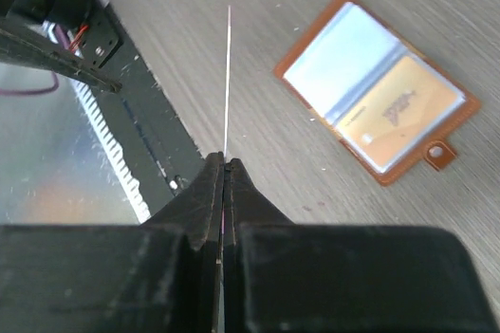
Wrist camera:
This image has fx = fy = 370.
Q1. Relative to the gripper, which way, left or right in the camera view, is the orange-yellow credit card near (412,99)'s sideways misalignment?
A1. right

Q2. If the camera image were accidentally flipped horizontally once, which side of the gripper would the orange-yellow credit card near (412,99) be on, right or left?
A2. left

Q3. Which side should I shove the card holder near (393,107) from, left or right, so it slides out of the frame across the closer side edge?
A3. left

